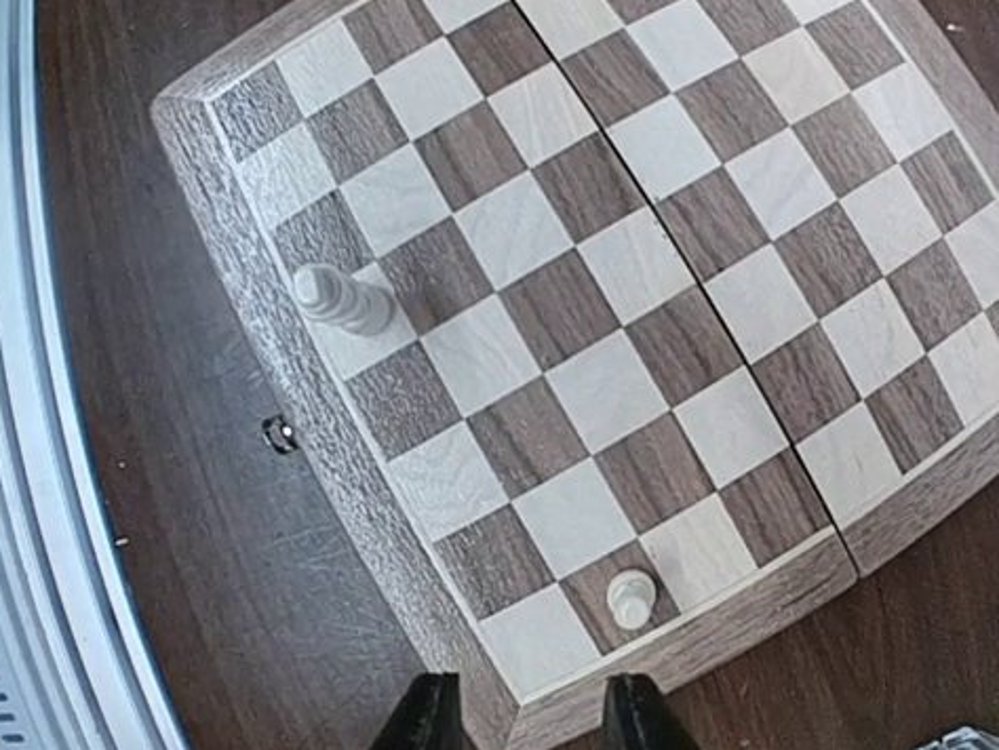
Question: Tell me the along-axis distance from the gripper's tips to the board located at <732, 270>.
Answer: 153 mm.

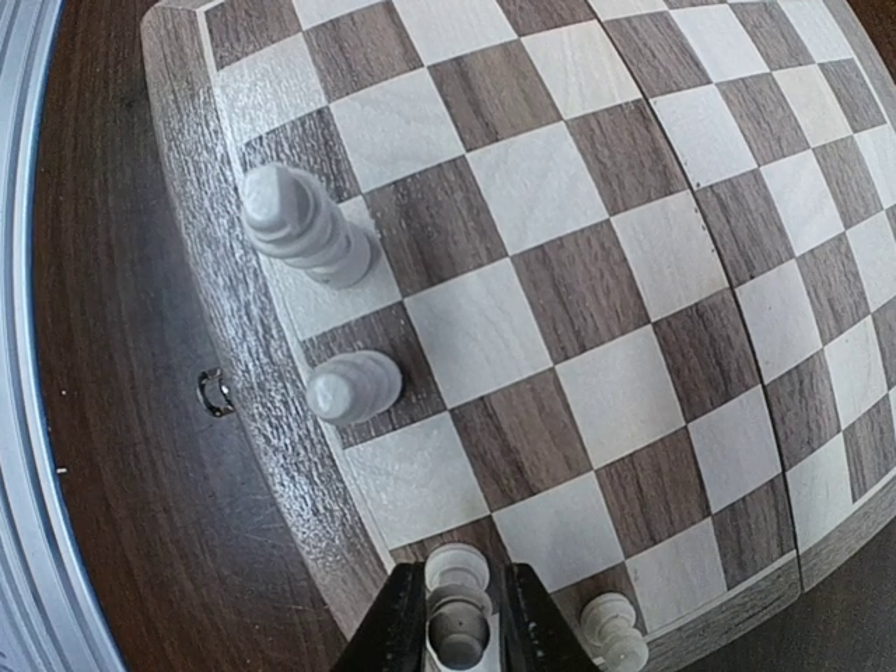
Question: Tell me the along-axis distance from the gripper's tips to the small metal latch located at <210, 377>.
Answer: 60 mm.

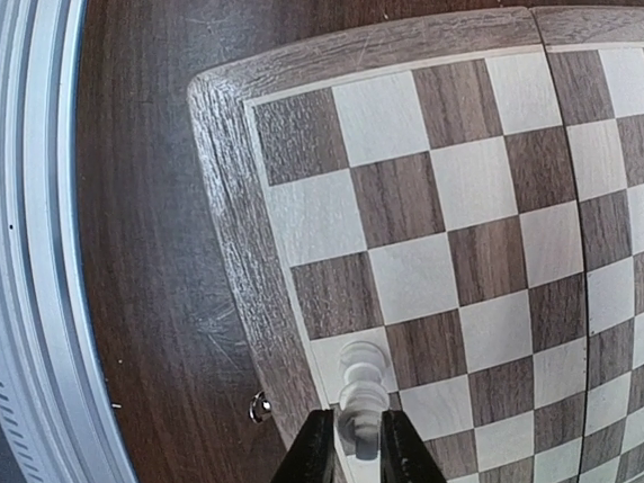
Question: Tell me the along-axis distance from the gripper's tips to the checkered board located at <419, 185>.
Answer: 68 mm.

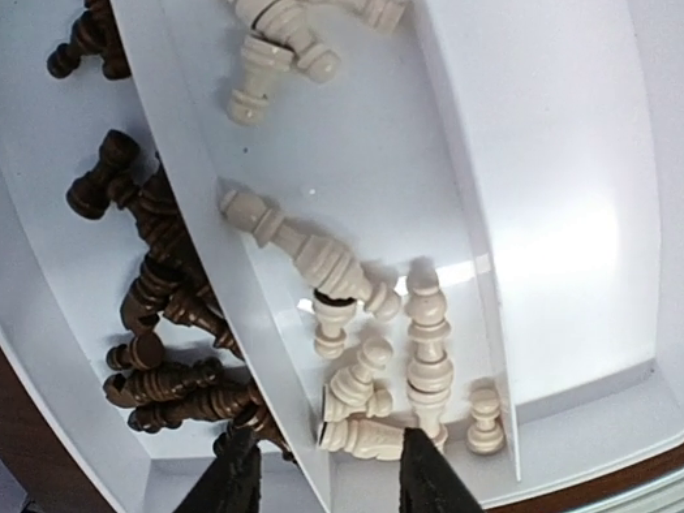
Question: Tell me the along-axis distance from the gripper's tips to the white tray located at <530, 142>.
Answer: 72 mm.

